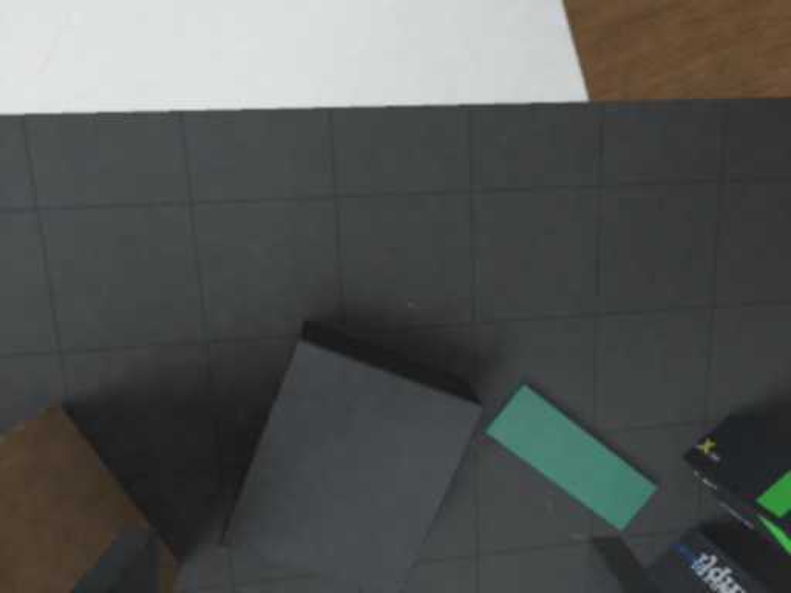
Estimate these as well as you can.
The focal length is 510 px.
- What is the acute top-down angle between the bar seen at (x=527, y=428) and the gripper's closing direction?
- 36°.
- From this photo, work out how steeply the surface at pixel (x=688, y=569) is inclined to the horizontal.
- 90°.
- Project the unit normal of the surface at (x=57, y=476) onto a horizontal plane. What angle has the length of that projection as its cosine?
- 0°.
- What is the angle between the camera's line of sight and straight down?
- 12°.
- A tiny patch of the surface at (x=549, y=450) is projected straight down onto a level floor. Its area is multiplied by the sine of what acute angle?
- 90°.
